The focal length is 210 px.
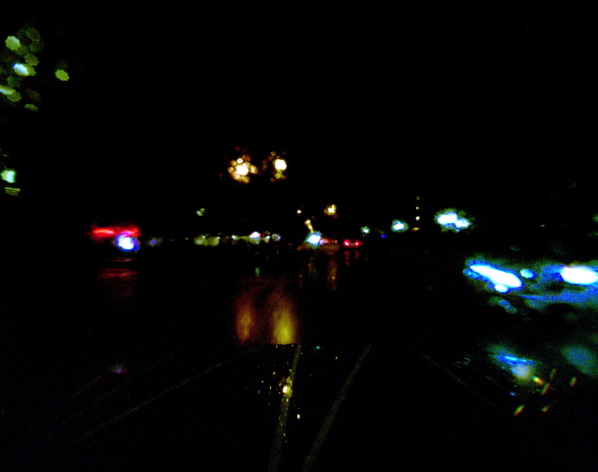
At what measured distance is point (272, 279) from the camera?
916cm

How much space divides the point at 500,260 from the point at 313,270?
804 centimetres

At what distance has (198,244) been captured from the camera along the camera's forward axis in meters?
48.8

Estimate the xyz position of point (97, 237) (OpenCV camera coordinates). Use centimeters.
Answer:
(-3034, -11, 3139)

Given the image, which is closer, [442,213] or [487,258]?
[487,258]

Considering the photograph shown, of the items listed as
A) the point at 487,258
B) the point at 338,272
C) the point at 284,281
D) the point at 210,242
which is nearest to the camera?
the point at 487,258

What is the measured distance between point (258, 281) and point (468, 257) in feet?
22.4

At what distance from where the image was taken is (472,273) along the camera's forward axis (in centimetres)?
412

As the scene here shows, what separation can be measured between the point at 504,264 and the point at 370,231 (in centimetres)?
7024

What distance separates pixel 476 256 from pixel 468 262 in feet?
0.80

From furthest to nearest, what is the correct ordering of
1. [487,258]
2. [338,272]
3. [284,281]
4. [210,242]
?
[210,242] > [338,272] > [284,281] > [487,258]

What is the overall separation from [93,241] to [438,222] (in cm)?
7478

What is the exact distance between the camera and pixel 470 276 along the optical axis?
4211 millimetres

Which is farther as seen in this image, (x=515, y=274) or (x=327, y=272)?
(x=327, y=272)

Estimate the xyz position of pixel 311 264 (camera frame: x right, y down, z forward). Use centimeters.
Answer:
(77, 179, 1461)

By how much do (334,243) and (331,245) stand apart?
321 cm

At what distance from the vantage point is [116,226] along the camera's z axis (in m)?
35.2

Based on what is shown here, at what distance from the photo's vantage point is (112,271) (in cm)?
1352

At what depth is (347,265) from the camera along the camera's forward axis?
43.6 ft

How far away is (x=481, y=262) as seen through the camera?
4.37 metres

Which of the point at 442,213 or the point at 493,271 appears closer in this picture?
the point at 493,271

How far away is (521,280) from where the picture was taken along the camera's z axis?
3791 millimetres

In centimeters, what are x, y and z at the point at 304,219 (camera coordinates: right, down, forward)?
(92, -452, 4927)
